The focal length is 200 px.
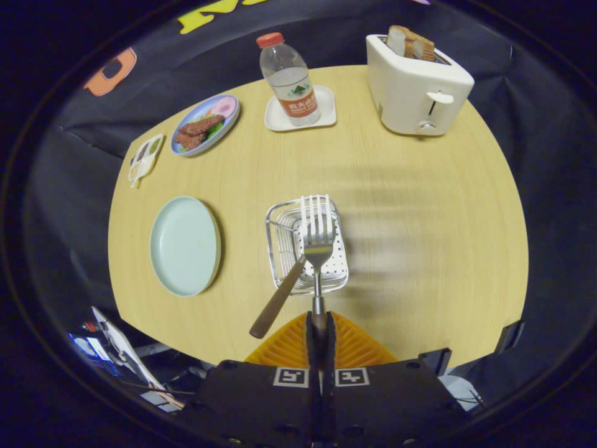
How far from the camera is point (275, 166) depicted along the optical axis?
33.8cm

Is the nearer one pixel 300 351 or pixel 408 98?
pixel 300 351

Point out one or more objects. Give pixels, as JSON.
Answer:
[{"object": "wire cutlery holder", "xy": [339, 263]}]

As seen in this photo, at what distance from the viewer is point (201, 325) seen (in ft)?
1.053

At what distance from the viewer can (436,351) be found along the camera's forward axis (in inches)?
7.60

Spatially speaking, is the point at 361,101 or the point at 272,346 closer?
the point at 272,346

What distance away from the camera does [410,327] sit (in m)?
0.226

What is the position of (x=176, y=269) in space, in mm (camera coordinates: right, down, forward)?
(-256, 103, 347)

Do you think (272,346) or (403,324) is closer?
(272,346)

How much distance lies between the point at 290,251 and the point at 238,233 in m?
0.105

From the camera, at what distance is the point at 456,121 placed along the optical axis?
0.257 m

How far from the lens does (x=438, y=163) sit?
261 millimetres

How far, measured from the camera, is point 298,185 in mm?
318

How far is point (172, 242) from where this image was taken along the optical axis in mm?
361

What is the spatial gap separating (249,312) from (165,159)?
49.6 centimetres

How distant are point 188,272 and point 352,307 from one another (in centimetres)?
30.6

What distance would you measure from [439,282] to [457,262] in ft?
0.152

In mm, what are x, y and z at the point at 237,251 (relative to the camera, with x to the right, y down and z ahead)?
(-102, 52, 323)
